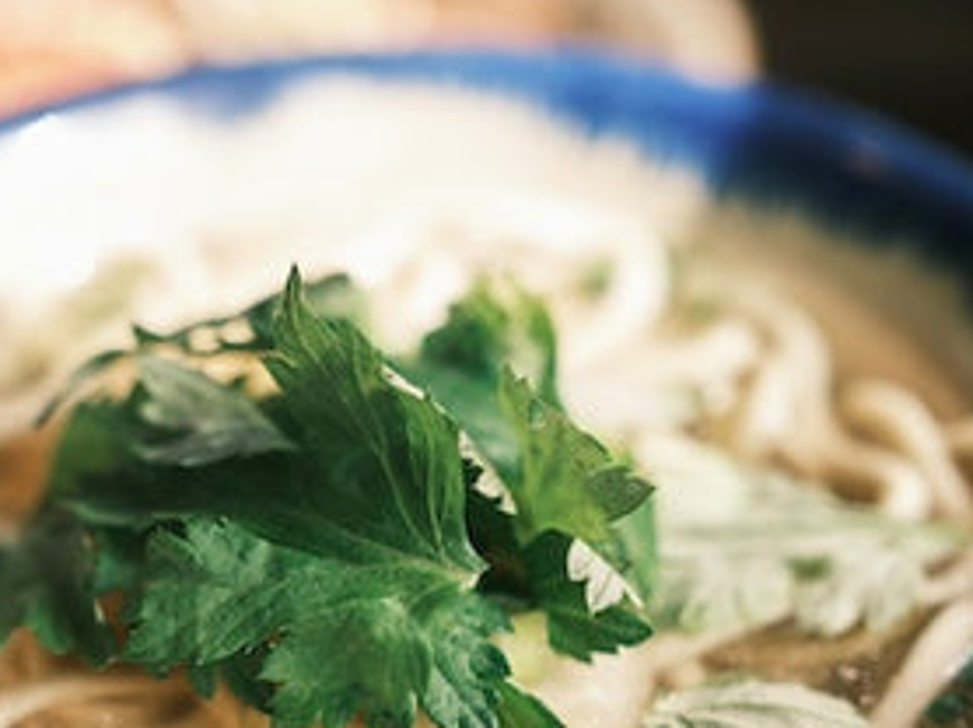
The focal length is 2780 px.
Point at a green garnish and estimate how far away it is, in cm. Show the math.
Position in the image: (334, 523)
Edge pixels: (26, 523), (642, 537)
Size in pixels = √((642 - 26)² + (537 - 523)²) = 616 px
Physical size ≈ 6.6 cm
Distance from the camera = focal length × physical size / size in pixels = 2780 × 6.6 / 616 = 29.8 cm
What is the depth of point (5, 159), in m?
0.377
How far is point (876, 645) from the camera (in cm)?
32.7
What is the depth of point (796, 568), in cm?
32.9
